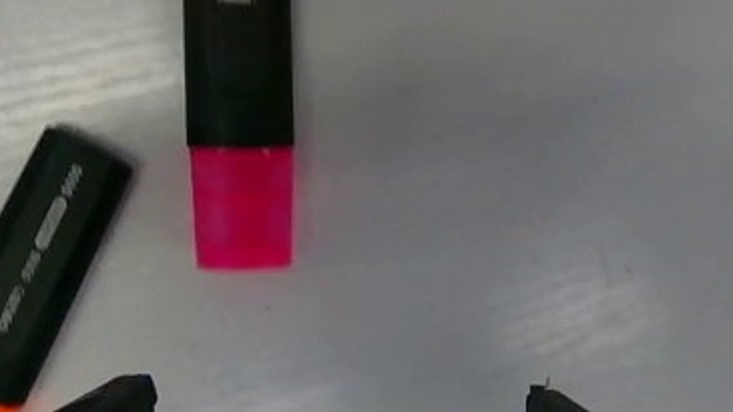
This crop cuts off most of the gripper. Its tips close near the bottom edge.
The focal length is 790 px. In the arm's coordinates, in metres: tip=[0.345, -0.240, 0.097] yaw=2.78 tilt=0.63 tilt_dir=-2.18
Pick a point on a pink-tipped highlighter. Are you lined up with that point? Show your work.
Pink-tipped highlighter: at (235, 45)
Spot straight below the gripper: (294, 295)
Offset right in the picture ~ -0.015 m
Offset up in the picture ~ 0.067 m
Picture right, in the arm's axes = (cos(yaw), sin(yaw)) = (cos(2.78), sin(2.78)) = (-0.935, 0.354)
Picture up, in the arm's axes = (-sin(yaw), cos(yaw)) = (-0.354, -0.935)
Move = offset right * picture right + offset up * picture up = -0.015 * (-0.935, 0.354) + 0.067 * (-0.354, -0.935) = (-0.010, -0.068) m
Target = tip + move = (0.345, -0.240) + (-0.010, -0.068) = (0.335, -0.308) m
Distance to move = sqrt((-0.010)**2 + (-0.068)**2) = 0.069 m
Lined up (within 0.02 m)? 0.069 >= 0.02, so no
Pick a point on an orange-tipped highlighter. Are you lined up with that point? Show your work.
Orange-tipped highlighter: at (15, 296)
Spot straight below the gripper: (294, 295)
Offset right in the picture ~ -0.073 m
Offset up in the picture ~ 0.006 m
Picture right, in the arm's axes = (cos(yaw), sin(yaw)) = (cos(2.78), sin(2.78)) = (-0.935, 0.354)
Picture up, in the arm's axes = (-sin(yaw), cos(yaw)) = (-0.354, -0.935)
Move = offset right * picture right + offset up * picture up = -0.073 * (-0.935, 0.354) + 0.006 * (-0.354, -0.935) = (0.066, -0.031) m
Target = tip + move = (0.345, -0.240) + (0.066, -0.031) = (0.411, -0.271) m
Distance to move = sqrt(0.066**2 + (-0.031)**2) = 0.073 m
Lined up (within 0.02 m)? 0.073 >= 0.02, so no
